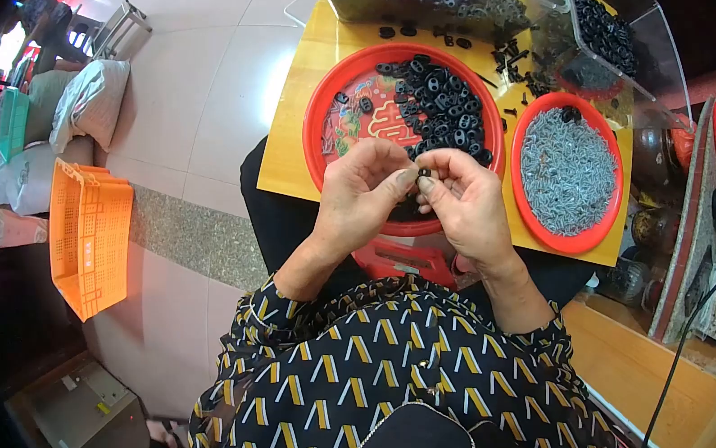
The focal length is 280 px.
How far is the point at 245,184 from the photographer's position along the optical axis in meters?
0.40

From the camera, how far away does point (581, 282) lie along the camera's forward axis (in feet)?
1.22

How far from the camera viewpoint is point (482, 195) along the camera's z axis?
20.8 cm

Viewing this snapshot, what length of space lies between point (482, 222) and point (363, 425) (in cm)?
17.9

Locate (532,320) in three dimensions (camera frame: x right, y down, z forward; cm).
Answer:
(19.3, 11.0, 25.2)

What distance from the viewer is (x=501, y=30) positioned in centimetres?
29.6

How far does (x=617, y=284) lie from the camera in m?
0.65

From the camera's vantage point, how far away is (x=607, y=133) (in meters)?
0.29

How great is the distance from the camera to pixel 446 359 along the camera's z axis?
210mm

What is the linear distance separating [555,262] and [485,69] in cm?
31.8

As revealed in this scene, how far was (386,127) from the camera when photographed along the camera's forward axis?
1.073ft

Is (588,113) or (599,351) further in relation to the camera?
(599,351)

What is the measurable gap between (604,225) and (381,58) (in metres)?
0.43

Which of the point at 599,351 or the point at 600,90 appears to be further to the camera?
the point at 599,351

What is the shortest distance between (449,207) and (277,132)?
246mm

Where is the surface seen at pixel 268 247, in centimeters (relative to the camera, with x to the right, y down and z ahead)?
(-14.1, 3.7, 41.9)

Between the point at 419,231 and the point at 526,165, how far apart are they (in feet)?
0.56

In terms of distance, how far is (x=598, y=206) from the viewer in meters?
0.30

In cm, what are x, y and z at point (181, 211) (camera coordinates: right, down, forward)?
(-68.8, -4.4, 91.7)

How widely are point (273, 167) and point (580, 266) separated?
0.52m
